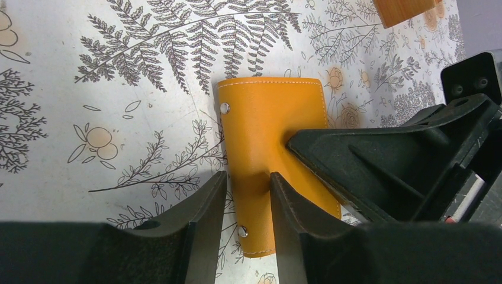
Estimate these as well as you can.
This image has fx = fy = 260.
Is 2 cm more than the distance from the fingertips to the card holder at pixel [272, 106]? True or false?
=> false
